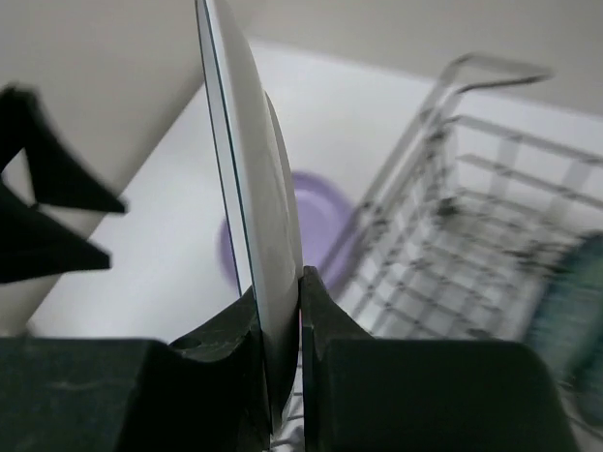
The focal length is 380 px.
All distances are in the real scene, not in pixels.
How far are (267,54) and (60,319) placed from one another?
628mm

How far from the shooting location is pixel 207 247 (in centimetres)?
61.9

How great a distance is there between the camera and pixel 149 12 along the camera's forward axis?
2.203ft

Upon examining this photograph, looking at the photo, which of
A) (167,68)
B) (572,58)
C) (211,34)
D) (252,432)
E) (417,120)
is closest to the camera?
(252,432)

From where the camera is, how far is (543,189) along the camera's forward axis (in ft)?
1.535

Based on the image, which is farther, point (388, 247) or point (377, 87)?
point (377, 87)

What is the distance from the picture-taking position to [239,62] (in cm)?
9.5

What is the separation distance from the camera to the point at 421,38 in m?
0.526

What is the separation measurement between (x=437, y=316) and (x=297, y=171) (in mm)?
307

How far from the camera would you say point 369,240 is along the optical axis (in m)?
0.524

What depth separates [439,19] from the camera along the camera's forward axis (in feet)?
1.579

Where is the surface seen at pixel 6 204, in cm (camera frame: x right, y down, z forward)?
(-18.8, -1.4, 24.1)

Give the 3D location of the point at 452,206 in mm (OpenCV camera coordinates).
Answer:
(192, -25, 481)

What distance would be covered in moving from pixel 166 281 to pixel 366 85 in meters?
0.462

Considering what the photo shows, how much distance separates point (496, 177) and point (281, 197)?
0.472 metres

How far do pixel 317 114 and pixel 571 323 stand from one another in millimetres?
474

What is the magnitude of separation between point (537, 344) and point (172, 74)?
749mm

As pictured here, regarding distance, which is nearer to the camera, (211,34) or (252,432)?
(252,432)

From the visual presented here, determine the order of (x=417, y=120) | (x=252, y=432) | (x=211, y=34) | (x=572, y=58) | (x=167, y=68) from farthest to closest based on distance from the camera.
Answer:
(x=167, y=68)
(x=417, y=120)
(x=572, y=58)
(x=211, y=34)
(x=252, y=432)

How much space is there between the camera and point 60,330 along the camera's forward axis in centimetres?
65.9

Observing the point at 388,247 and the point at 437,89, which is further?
the point at 437,89

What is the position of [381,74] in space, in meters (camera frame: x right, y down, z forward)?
(0.134, -0.254, 0.631)

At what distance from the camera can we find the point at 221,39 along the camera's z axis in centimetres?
8.8
